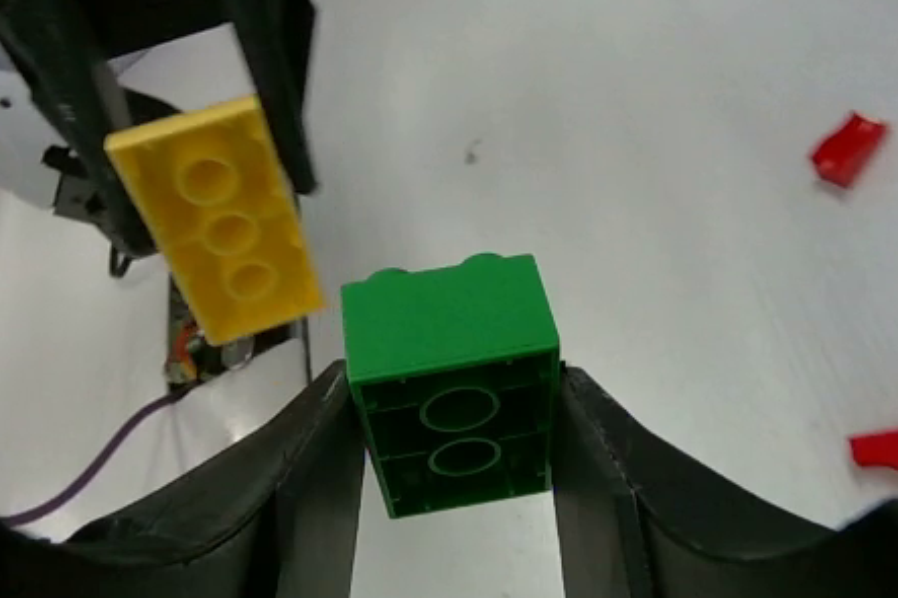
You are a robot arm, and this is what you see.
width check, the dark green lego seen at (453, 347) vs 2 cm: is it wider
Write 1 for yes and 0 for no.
1

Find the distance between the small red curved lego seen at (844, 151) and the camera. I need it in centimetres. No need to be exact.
Roughly 34 cm from the viewpoint.

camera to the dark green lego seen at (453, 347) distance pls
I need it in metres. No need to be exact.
I'd say 0.12 m.

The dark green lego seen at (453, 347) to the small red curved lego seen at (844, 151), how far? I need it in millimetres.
About 282 mm, straight-line.

